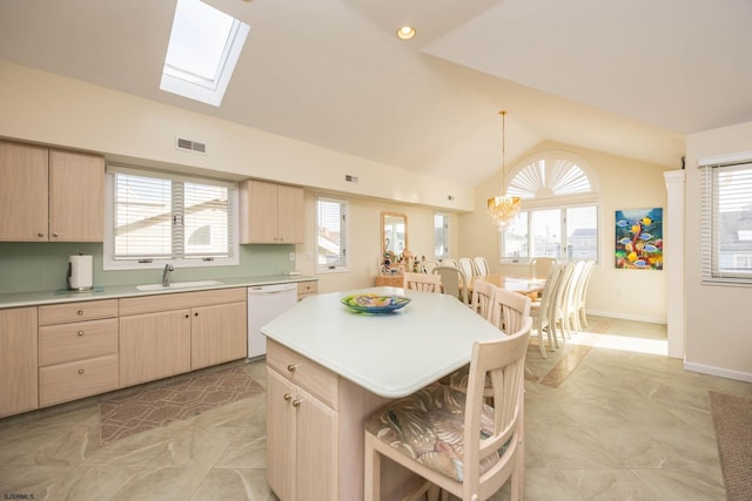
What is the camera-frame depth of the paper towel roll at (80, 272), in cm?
261.1
